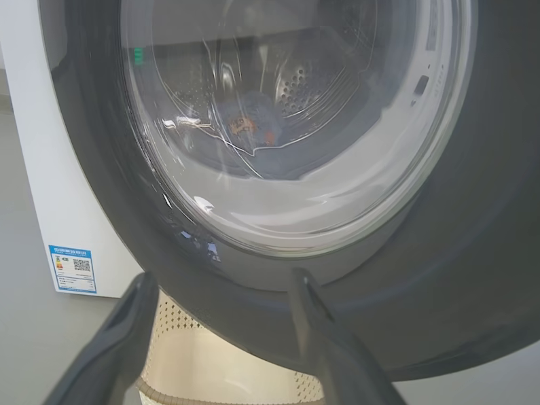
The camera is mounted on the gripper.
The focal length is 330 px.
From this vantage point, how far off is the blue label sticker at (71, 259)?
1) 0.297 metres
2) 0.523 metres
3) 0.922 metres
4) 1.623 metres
2
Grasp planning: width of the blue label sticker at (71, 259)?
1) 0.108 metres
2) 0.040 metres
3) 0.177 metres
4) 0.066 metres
4
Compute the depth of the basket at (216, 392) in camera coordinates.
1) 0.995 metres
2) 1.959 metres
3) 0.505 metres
3
